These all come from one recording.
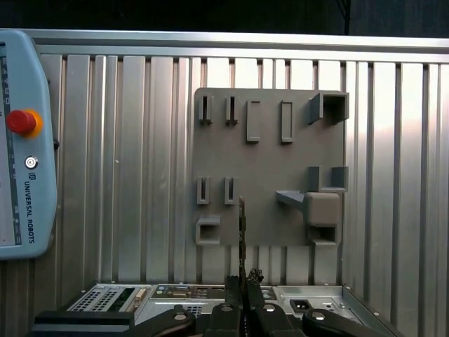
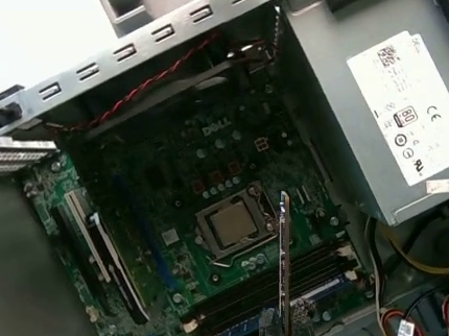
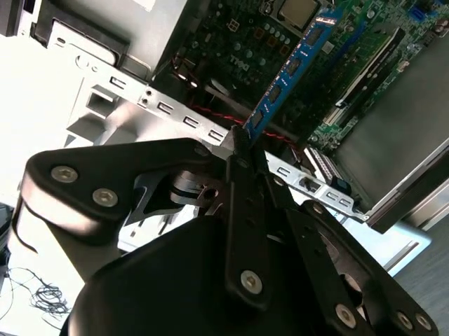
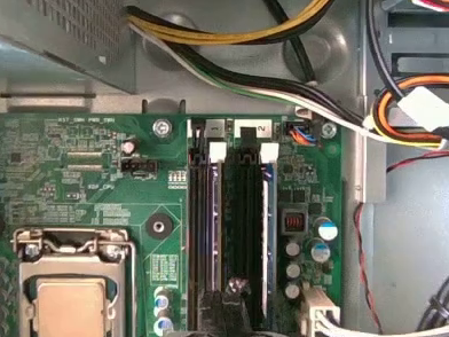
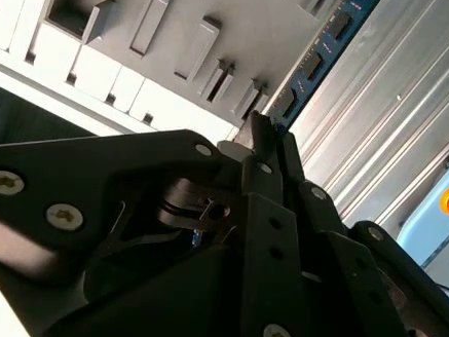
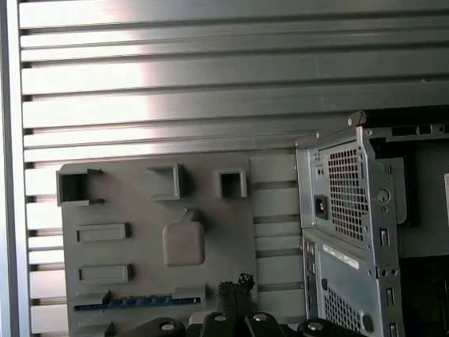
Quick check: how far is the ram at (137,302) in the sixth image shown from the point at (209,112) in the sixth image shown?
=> 22.9 centimetres
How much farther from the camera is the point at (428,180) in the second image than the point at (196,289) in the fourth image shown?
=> 3.2 centimetres
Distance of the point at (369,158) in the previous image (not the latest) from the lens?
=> 41.8 centimetres
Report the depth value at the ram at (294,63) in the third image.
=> 14.8 centimetres
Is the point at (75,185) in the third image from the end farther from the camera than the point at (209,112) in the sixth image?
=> Nope
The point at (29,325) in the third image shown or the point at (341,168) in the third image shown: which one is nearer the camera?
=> The point at (341,168) in the third image shown
